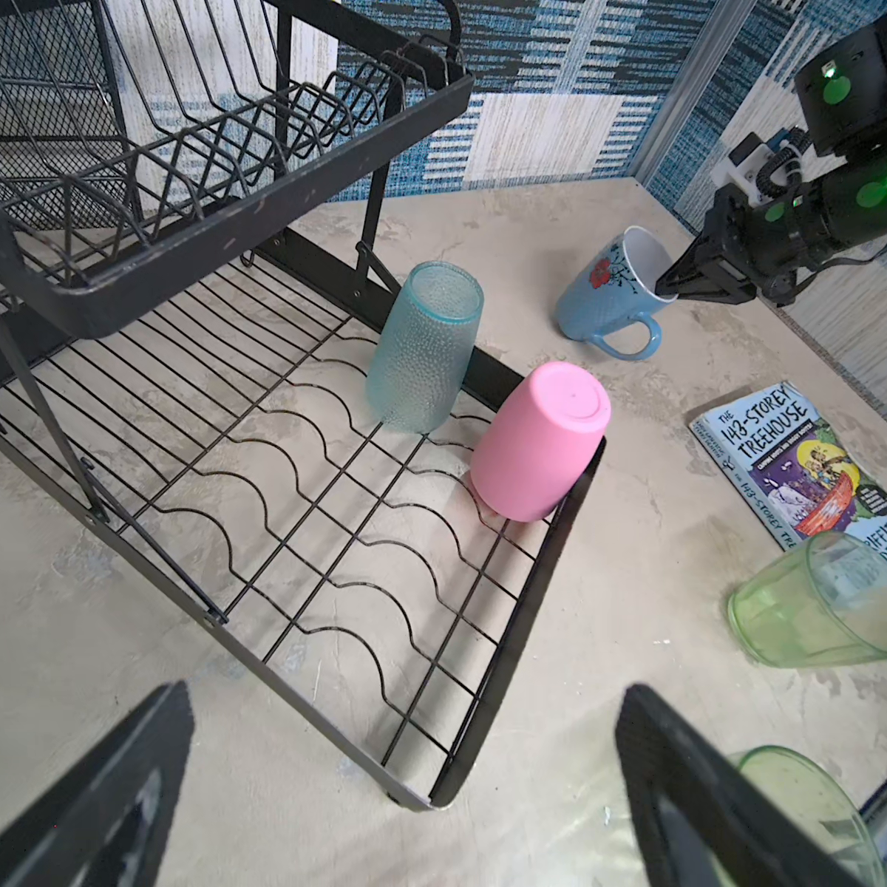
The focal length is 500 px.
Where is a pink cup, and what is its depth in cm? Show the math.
Location: (540, 441)
Opposite edges: (494, 510), (586, 372)
Apparent size = sqrt((586 - 494)^2 + (510 - 372)^2) = 166 px
True size ≈ 12.0 cm
Distance = focal length * true size / apparent size = 500 * 12.0 / 166 = 36.1 cm
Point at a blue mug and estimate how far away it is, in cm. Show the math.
Location: (609, 300)
Opposite edges: (587, 266), (661, 330)
Apparent size = sqrt((661 - 587)^2 + (330 - 266)^2) = 98 px
True size ≈ 9.9 cm
Distance = focal length * true size / apparent size = 500 * 9.9 / 98 = 50.5 cm
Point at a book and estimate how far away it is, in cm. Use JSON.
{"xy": [766, 435], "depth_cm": 50.1}
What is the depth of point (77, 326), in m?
0.144
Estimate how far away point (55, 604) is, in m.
0.316
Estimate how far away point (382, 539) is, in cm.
37.0
